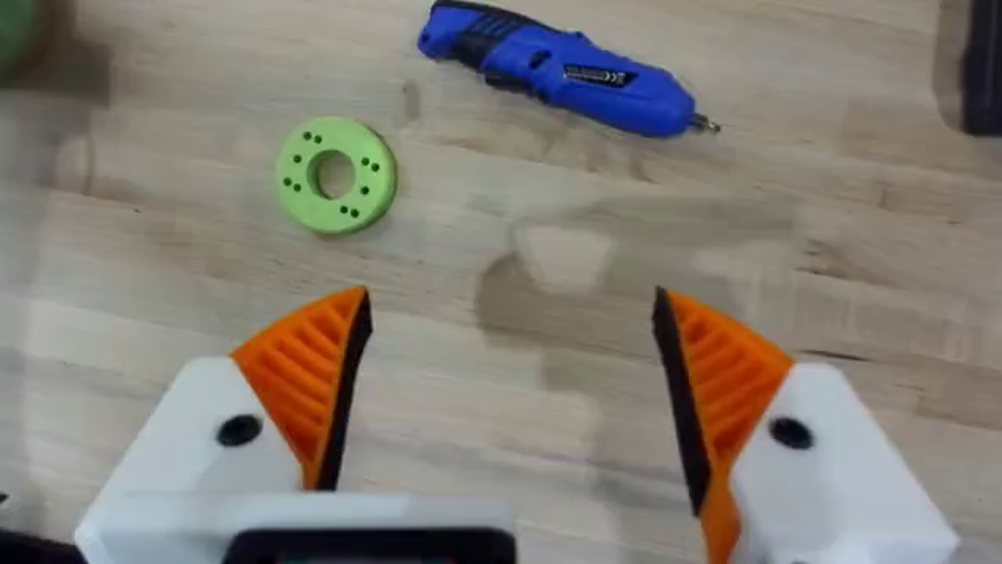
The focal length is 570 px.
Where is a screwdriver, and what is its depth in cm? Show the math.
Pixel: (558, 66)
Opposite edges: (559, 107), (583, 36)
Size in pixels = √((583 − 559)² + (107 − 36)²) = 75 px
Actual size ≈ 5.2 cm
Depth = focal length × actual size / size in pixels = 570 × 5.2 / 75 = 39.5 cm
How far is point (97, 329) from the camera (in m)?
0.471
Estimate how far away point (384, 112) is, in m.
0.450
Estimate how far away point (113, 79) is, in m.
0.461
